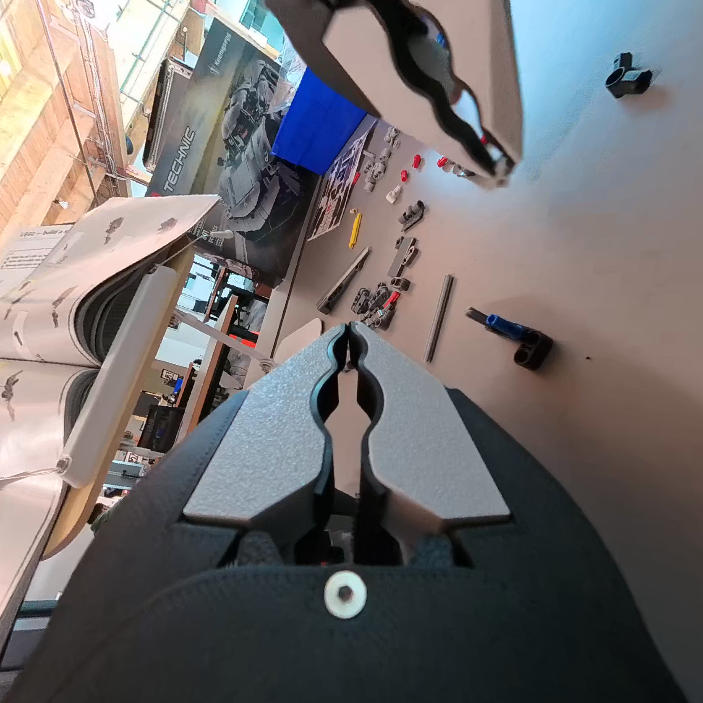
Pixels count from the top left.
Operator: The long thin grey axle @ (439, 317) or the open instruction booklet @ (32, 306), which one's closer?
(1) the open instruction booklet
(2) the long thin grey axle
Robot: 2
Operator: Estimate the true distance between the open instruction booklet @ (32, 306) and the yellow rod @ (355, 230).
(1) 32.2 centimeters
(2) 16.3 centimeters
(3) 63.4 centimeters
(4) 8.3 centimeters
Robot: 1
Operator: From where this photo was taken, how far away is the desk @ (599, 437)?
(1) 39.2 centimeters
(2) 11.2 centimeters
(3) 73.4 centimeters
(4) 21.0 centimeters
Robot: 2
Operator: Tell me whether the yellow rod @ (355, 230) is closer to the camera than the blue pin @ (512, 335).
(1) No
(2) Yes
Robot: 1
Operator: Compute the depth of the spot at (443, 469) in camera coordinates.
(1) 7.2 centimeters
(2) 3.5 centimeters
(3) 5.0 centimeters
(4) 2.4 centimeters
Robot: 1
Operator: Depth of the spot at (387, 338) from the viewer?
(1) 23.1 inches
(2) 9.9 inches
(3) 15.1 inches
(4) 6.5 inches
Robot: 2
